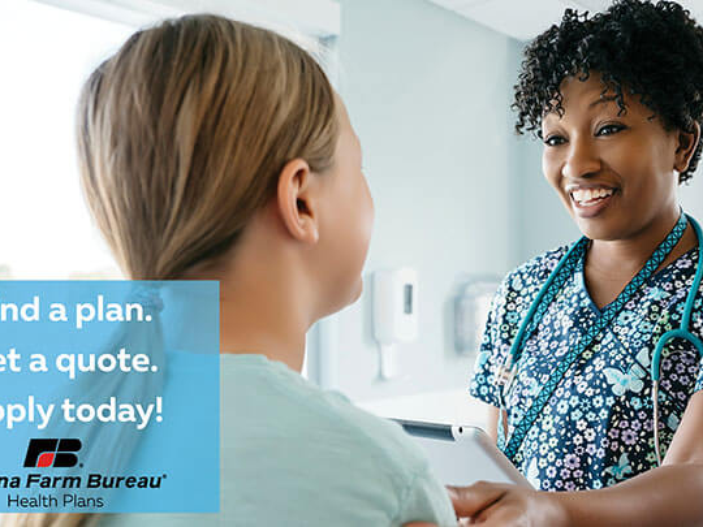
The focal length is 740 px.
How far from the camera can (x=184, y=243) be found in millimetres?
559

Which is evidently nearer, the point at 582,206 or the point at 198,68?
the point at 198,68

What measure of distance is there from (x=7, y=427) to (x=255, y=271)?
134cm

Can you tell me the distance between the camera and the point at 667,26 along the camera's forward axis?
1057mm

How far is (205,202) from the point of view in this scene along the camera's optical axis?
0.55m

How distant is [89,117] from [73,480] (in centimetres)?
28

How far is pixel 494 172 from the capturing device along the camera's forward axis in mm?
2971

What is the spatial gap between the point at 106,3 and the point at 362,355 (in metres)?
1.25

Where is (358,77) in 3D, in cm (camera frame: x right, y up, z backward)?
(2, 59, -234)

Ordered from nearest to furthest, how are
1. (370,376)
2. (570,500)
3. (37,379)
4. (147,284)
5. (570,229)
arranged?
(147,284)
(570,500)
(37,379)
(370,376)
(570,229)

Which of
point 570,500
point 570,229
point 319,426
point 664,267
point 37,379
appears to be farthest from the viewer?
point 570,229

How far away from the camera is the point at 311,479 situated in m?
0.48

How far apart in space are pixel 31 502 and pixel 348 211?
0.35m

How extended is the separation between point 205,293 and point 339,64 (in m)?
1.70

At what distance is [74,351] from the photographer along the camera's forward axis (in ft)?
5.75

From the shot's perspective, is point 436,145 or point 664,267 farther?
point 436,145

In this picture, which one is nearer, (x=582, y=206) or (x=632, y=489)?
(x=632, y=489)

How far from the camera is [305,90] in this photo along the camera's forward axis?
23.2 inches

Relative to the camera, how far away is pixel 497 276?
9.84 ft

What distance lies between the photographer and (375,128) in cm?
240

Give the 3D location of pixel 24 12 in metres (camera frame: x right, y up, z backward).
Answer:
(-0.77, 0.59, -1.77)

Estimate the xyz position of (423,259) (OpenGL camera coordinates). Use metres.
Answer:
(0.26, 0.01, -2.62)

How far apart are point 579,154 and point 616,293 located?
0.74ft
